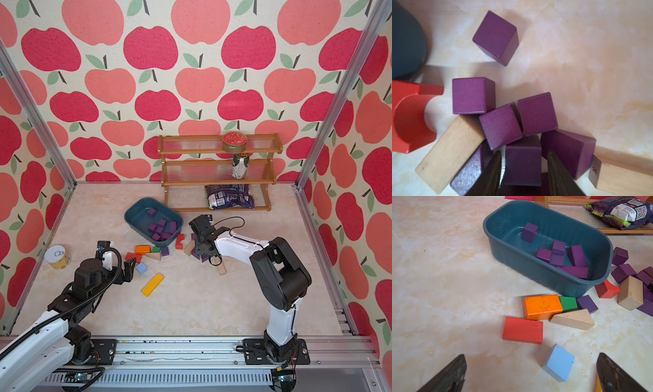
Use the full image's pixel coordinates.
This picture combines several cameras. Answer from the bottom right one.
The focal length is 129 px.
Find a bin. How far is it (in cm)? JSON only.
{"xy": [527, 265], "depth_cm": 23.1}
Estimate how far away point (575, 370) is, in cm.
18.7
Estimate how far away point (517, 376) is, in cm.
17.3
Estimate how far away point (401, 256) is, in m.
0.249
